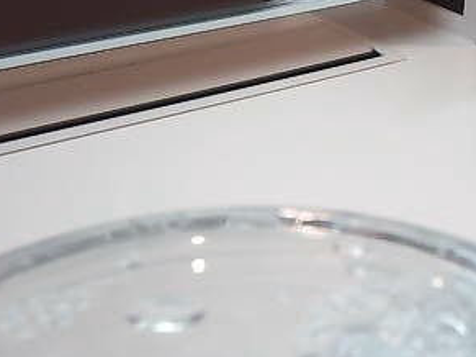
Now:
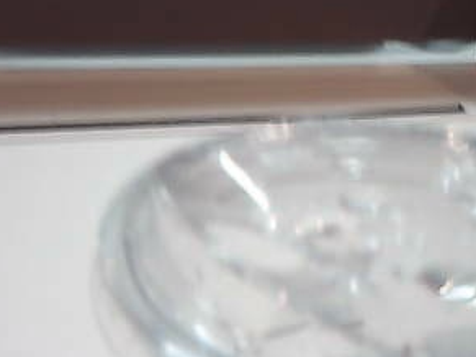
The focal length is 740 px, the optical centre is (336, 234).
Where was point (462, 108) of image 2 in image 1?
[375, 53]
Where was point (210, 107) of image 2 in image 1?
[100, 100]
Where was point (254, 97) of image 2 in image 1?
[148, 80]
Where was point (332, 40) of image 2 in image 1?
[224, 0]
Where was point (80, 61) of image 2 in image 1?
out of view
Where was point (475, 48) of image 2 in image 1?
out of view
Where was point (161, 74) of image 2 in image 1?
[40, 71]
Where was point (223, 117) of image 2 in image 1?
[116, 109]
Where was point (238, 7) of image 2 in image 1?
out of view
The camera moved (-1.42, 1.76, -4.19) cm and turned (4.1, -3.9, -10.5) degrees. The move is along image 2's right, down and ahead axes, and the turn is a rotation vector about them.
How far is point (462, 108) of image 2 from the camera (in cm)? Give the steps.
Match in image 1: (375, 53)
Lens distortion: small
Without the rotation = (375, 53) rotated by (-4.1, 3.9, 10.5) degrees = (452, 121)
Disparity in y = 121 − 108 = 13 px
Pixels from centre = 121 − 234 = -113 px
Depth = (focal length × move down − pixels from centre × move ahead) / disparity = (740 × 1.76 − (-113) × (-4.19)) / 13 = (1302.4 − 473.47) / 13 = 828.93 / 13 = 63.8 cm
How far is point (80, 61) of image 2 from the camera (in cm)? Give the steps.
Match in image 1: out of view, so can't triangulate
Depth ≈ 62.7 cm
